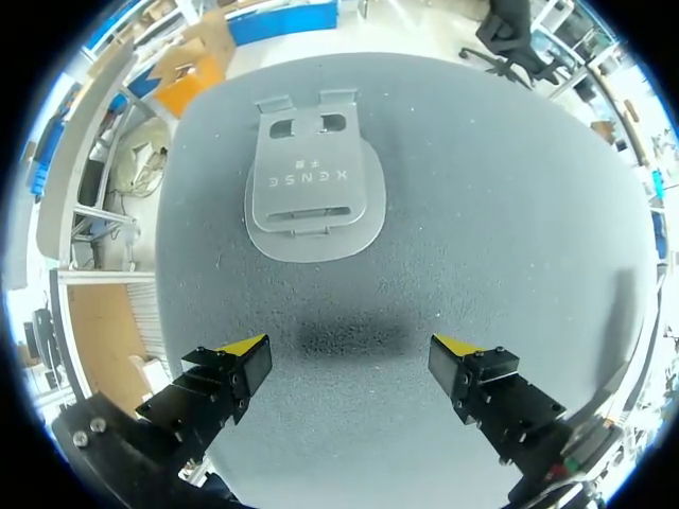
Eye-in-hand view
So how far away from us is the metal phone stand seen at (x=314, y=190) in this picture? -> 10.8 cm
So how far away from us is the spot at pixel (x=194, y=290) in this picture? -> 12.5 cm
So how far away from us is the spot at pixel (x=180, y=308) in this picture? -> 12.4 cm
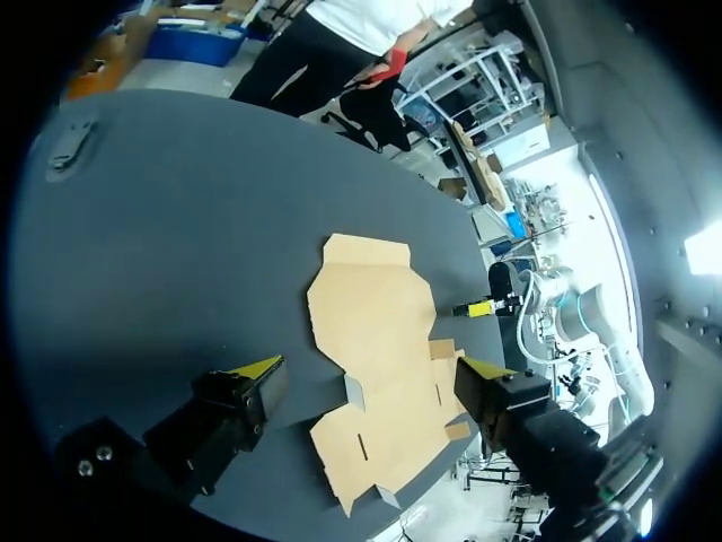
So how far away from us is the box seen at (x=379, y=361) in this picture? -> 31.8 cm
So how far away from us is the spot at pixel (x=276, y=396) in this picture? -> 8.9 cm
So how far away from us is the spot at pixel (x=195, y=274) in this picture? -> 18.6 cm
